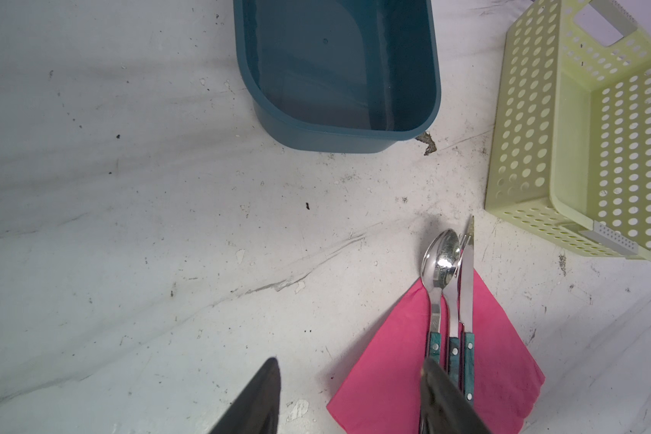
Input: If a hook dragged the knife located at (468, 238) horizontally until it lined up with the picture's centre, would it move right or left?
Output: Left.
Input: To tow the knife located at (468, 238) toward the nearer side edge of the picture, do you pull it left?
Output: No.
